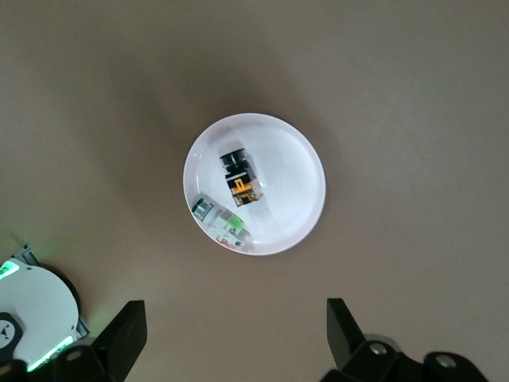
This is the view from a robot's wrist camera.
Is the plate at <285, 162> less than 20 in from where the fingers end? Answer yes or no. Yes
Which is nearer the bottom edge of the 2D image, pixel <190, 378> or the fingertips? Pixel <190, 378>
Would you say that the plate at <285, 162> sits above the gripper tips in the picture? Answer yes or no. Yes
